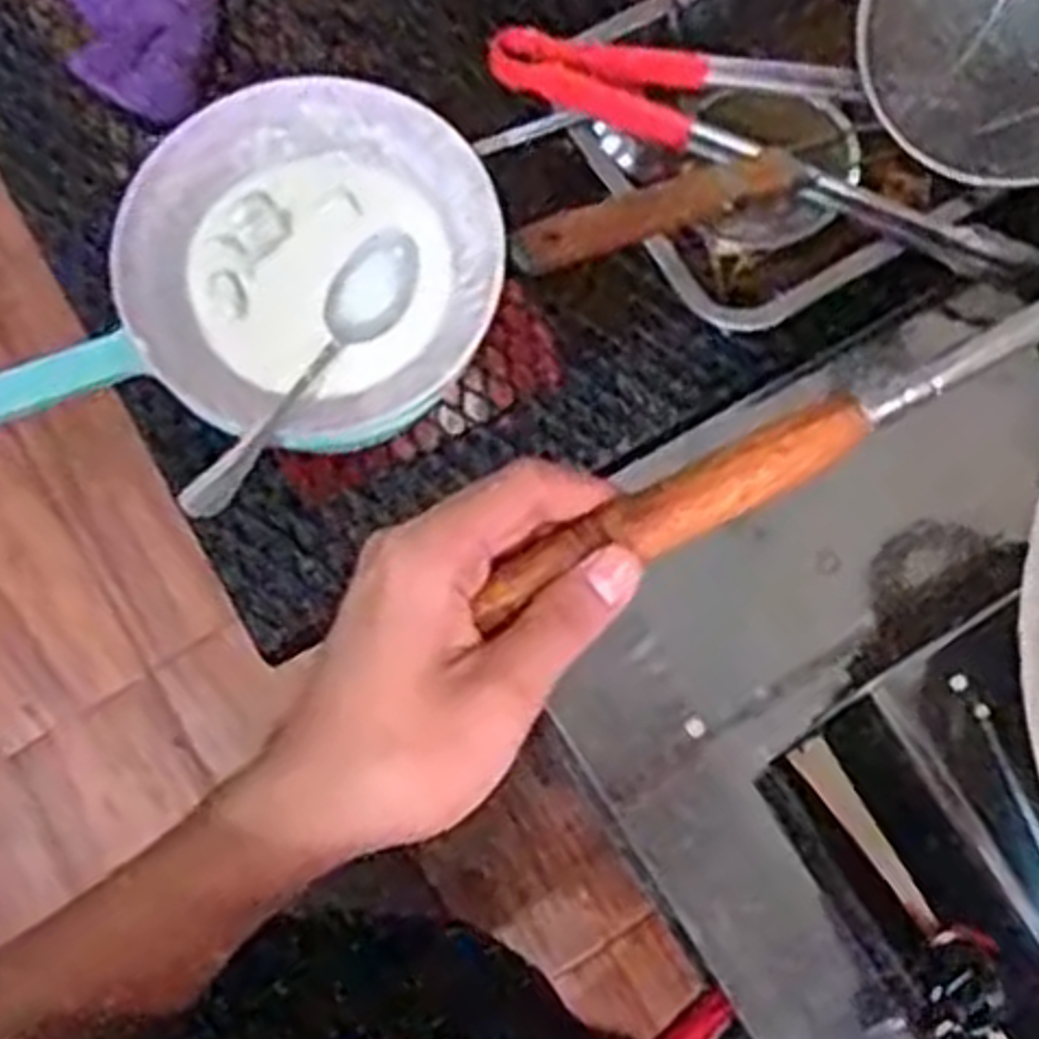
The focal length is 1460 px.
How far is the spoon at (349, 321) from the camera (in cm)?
75.7
